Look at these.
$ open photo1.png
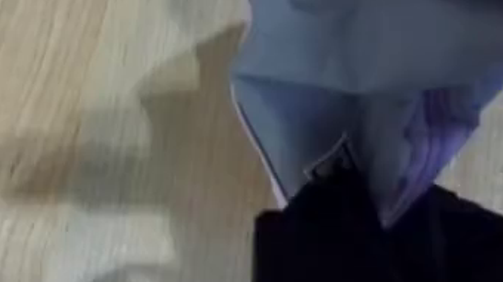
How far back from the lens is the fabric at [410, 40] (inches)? 5.6 inches
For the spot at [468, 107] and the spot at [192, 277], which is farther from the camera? the spot at [192, 277]
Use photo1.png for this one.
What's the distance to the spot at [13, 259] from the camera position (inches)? 8.8 inches
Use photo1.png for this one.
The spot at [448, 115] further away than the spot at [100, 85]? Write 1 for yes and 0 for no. 0
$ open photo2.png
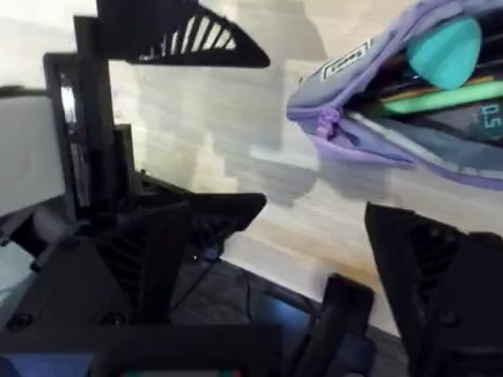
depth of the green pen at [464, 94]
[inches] 8.9 inches
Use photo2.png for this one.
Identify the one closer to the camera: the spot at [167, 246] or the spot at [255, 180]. the spot at [167, 246]
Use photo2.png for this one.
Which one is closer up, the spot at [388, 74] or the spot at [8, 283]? the spot at [388, 74]
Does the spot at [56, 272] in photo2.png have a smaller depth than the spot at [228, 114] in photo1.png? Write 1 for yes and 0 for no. 1
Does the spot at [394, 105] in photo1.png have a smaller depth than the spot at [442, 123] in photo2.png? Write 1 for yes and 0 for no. 1
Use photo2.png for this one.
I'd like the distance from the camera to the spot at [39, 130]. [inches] 8.5 inches
